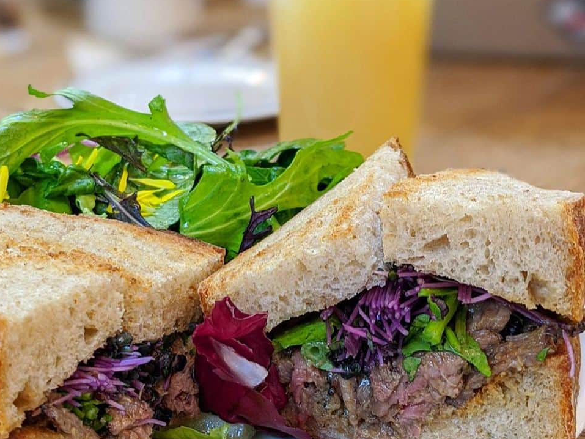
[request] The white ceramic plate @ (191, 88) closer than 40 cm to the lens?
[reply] nope
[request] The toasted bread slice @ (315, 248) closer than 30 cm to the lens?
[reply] nope
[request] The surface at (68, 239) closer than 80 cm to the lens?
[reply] yep
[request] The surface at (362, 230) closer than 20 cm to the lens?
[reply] nope
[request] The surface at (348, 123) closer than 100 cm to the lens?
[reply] yep
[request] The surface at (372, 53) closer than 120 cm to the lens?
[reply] yep
